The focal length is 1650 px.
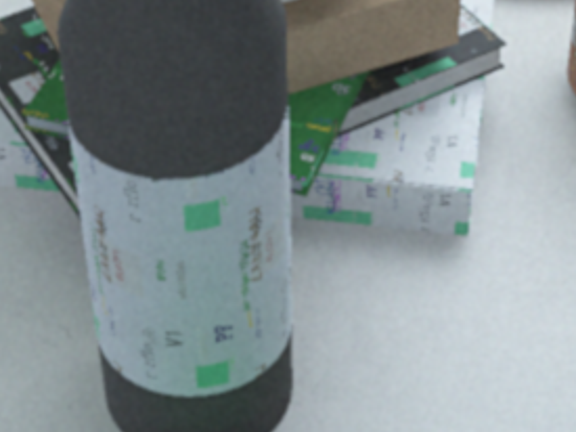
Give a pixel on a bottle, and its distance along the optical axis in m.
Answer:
(176, 108), 0.519 m

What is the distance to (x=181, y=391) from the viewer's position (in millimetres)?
616

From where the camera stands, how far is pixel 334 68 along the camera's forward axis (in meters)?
0.723

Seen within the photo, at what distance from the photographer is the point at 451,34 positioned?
73.9 centimetres

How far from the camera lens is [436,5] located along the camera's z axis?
2.374 ft
